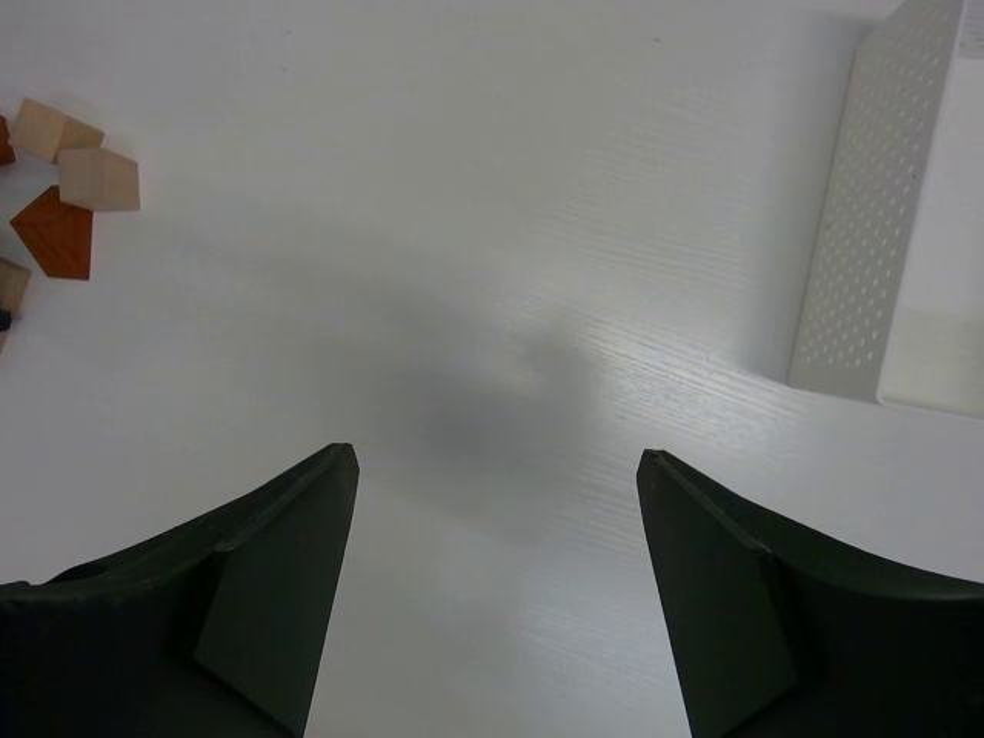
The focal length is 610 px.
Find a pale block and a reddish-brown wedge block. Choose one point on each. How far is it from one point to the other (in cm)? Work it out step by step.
Pale block: at (97, 177), depth ≈ 35.0 cm
Reddish-brown wedge block: at (53, 229), depth ≈ 36.0 cm
Gap across the image ≈ 4.4 cm
Depth gap = 36.0 - 35.0 = 1.0 cm
Straight-line distance = √(gap across the image² + depth gap²) = √(4.4² + 1.0²) = 4.5 cm
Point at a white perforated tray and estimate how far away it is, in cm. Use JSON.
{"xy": [894, 303], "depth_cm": 25.1}
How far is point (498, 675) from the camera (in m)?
0.371
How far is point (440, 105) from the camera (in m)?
0.358
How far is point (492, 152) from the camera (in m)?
0.357
